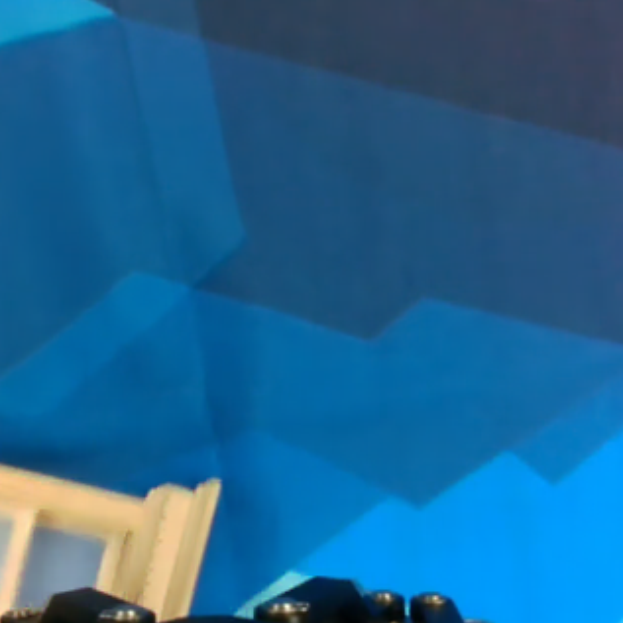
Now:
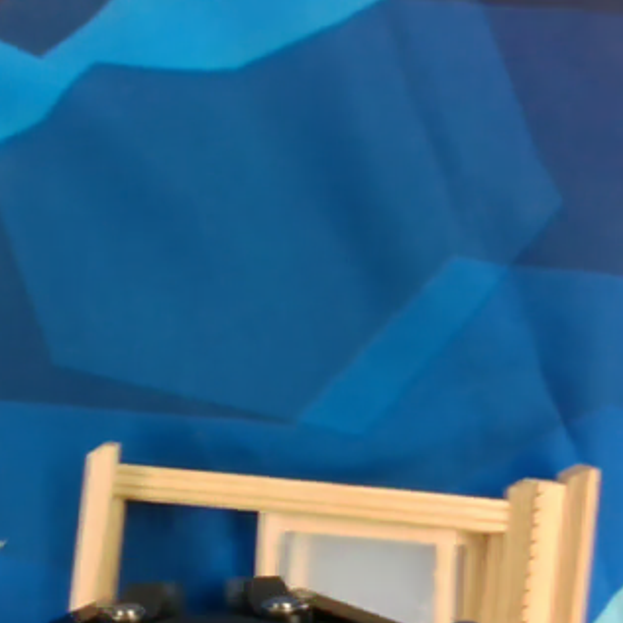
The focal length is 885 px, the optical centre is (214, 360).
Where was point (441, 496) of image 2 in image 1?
[85, 491]
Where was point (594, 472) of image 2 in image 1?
[217, 486]
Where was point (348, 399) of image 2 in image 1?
[19, 388]
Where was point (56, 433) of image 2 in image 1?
out of view
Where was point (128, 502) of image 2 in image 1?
out of view
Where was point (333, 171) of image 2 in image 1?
[38, 170]
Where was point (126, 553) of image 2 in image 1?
out of view
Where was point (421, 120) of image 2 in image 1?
[129, 137]
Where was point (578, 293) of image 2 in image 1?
[248, 323]
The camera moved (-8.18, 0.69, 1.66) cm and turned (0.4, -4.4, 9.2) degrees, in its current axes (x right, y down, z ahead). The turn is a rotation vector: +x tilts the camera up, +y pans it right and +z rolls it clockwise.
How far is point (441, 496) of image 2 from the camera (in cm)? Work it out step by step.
Match in image 1: (85, 491)
Lens distortion: small
With the camera's turn undone = (85, 491) rotated by (-0.4, 4.4, -9.2) degrees = (176, 510)
Shift in x = 176 - 441 = -265 px
Pixels from centre = 176 - 214 = -38 px
Depth = (focal length * move right - pixels from centre * move ahead) / shift = (885 * (-8.18) - (-38) * 1.66) / (-265) = (-7239.3 - (-63.08)) / (-265) = -7176.22 / (-265) = 27.1 cm
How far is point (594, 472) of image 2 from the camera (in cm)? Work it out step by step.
Match in image 1: (217, 486)
Lens distortion: small
With the camera's turn undone = (217, 486) rotated by (-0.4, 4.4, -9.2) degrees = (306, 485)
Shift in x = 306 - 594 = -288 px
Pixels from centre = 306 - 214 = 92 px
Depth = (focal length * move right - pixels from centre * move ahead) / shift = (885 * (-8.18) - 92 * 1.66) / (-288) = (-7239.3 - 152.72) / (-288) = -7392.02 / (-288) = 25.7 cm
